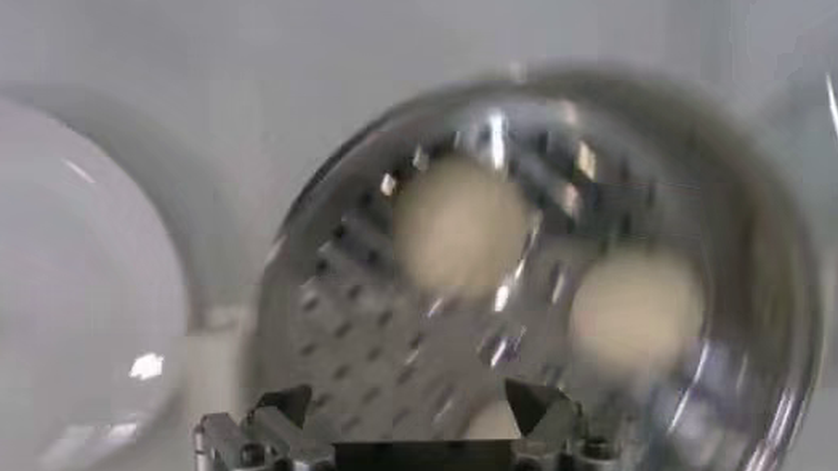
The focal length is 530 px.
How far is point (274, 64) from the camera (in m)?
0.41
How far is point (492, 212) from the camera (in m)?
0.28
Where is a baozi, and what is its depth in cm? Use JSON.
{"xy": [465, 223], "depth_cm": 27.3}
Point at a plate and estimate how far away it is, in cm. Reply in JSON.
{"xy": [26, 300], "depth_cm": 43.0}
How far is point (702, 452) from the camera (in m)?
0.31
